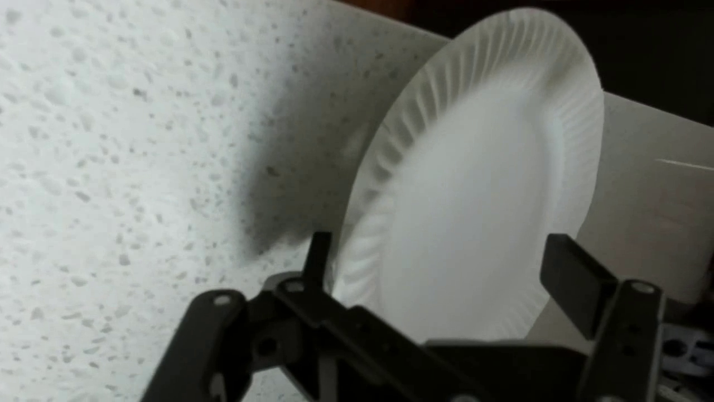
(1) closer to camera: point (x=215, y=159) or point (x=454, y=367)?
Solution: point (x=454, y=367)
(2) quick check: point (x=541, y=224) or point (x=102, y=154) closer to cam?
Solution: point (x=102, y=154)
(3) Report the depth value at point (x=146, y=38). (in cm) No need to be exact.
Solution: about 9 cm
